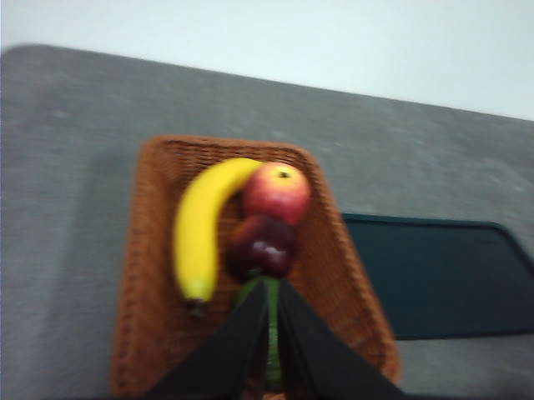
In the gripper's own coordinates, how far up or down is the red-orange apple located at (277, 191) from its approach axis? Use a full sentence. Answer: The gripper's vertical error to the red-orange apple located at (277, 191), expressed in its own frame, is 0.050 metres down.
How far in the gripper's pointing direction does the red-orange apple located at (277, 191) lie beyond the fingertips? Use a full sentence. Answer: The fingertips would come level with the red-orange apple located at (277, 191) after a forward move of 0.244 metres.
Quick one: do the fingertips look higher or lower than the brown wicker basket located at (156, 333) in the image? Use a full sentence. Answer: The fingertips are higher in the image.
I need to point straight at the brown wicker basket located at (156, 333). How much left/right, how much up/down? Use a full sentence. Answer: To line the gripper up with the brown wicker basket, it should move 0.089 metres left and 0.123 metres down.
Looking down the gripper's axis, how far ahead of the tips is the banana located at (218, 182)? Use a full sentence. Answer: Moving straight along its axis, the tool tip reaches the level of the banana after 0.264 metres.
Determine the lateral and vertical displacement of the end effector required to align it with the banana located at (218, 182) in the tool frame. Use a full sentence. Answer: In the end effector's frame, pointing the fingers straight at the banana located at (218, 182) calls for a shift of 0.058 metres left and 0.048 metres down.
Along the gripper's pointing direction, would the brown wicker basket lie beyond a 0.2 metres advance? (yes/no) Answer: No
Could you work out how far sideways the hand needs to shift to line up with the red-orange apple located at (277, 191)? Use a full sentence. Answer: To be in line with the red-orange apple located at (277, 191), the fingertips should slide 0.003 metres right.
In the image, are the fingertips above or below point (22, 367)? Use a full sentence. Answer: In the image, the fingertips are above point (22, 367).
